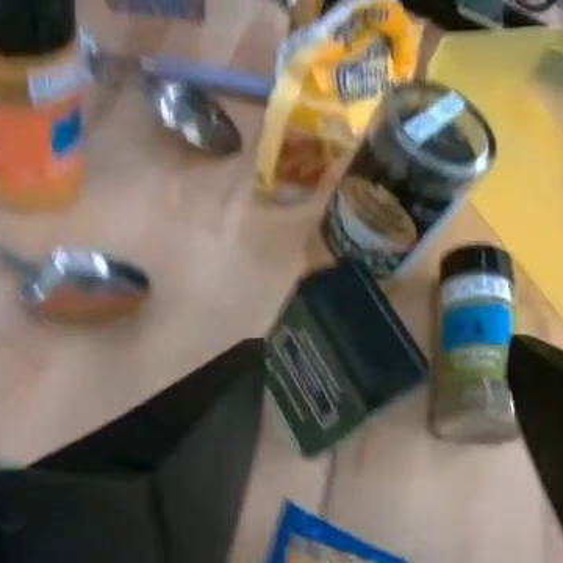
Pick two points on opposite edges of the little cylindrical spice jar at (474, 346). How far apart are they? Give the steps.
Real size ~ 10.6 cm
Edge pixels: (474, 246), (474, 441)
Apparent size = 441 - 246 = 195 px
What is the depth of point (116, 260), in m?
0.237
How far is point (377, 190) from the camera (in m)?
0.229
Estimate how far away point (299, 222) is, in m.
0.308
